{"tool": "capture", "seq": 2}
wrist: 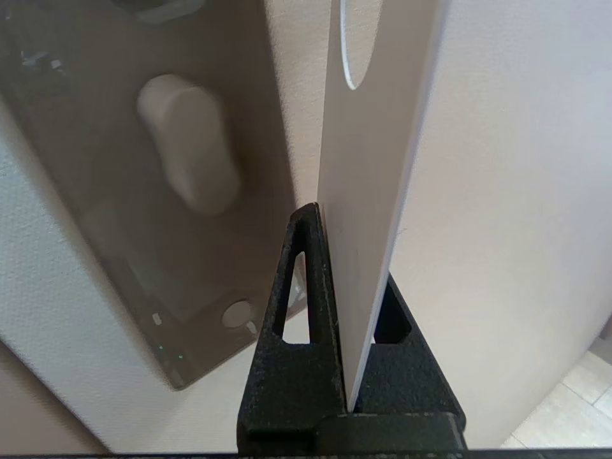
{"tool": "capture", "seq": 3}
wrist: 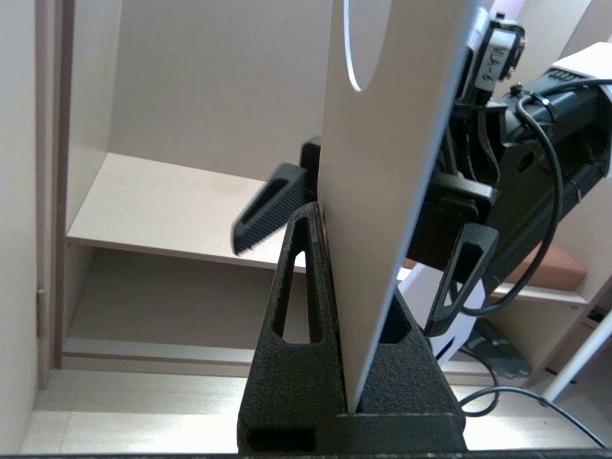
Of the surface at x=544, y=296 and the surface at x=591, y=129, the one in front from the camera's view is the surface at x=591, y=129.
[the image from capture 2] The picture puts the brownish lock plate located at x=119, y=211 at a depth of 5 inches.
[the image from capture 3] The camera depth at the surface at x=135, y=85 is 42 inches.
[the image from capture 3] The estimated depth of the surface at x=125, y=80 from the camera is 42 inches.
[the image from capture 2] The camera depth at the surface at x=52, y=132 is 5 inches.
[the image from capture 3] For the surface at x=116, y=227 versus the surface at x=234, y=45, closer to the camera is the surface at x=116, y=227.
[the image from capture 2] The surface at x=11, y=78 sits 4 inches from the camera.
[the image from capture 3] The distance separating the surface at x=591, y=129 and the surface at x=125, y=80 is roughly 40 inches.
